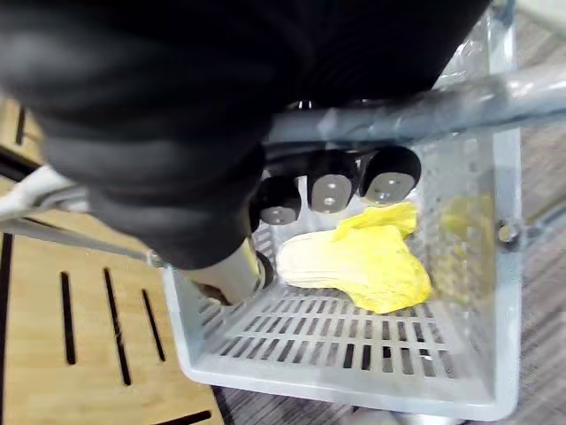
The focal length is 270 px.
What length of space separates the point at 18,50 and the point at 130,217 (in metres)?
0.034

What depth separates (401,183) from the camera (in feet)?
0.311

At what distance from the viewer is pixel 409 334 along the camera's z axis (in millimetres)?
267

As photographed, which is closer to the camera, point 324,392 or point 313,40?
point 313,40

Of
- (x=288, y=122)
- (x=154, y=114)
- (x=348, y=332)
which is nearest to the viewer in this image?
(x=154, y=114)

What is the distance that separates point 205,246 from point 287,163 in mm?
45

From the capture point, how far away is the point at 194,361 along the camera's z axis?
27.3cm

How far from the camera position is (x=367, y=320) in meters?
0.297

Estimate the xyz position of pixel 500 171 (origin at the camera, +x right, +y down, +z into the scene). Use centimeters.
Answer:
(13.1, -3.0, 15.5)

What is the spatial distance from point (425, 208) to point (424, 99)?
26.4 centimetres

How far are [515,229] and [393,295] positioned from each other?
181 millimetres

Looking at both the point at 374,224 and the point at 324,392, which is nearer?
the point at 324,392

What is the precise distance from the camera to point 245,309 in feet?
1.090

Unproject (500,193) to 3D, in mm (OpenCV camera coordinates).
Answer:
(132, -17, 157)

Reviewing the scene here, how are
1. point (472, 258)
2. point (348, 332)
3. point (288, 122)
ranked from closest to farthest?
point (288, 122)
point (472, 258)
point (348, 332)

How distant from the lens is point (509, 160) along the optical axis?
0.497 ft

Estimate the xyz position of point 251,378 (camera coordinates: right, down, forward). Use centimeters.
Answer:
(-2.3, 14.5, 25.0)

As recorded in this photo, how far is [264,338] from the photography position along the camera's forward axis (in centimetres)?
29.4

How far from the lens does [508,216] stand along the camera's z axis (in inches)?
6.13

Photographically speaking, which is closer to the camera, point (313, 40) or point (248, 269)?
point (313, 40)

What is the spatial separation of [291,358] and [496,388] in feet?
0.535

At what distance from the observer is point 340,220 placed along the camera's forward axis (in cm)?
35.6

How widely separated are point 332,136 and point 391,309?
0.942ft
